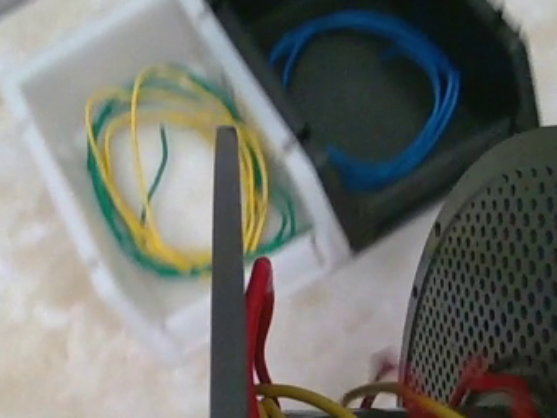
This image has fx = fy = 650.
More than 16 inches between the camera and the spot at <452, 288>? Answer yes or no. no
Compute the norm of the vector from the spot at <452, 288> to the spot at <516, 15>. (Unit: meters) 0.306
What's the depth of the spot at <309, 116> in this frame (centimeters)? 40.6
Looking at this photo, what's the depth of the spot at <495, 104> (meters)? 0.369
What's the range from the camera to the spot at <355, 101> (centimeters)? 40.8
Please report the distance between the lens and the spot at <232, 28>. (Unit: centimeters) 34.4
